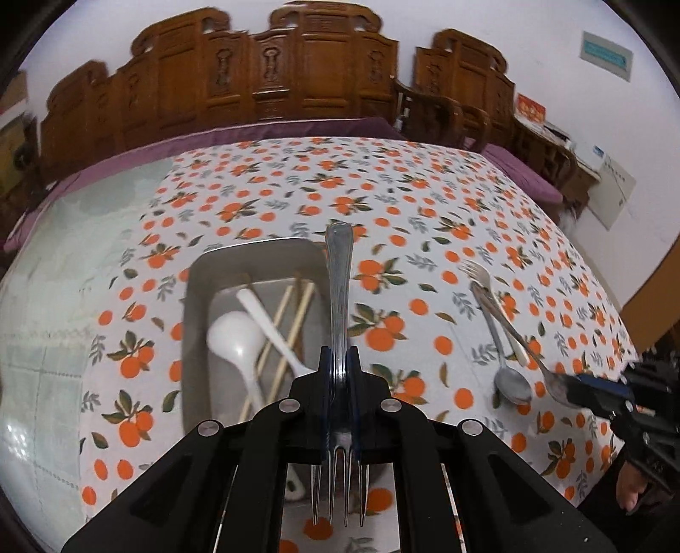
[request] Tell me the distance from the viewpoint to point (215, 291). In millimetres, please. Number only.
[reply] 243
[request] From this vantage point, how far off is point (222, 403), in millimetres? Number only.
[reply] 184
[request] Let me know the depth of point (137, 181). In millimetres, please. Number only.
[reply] 404
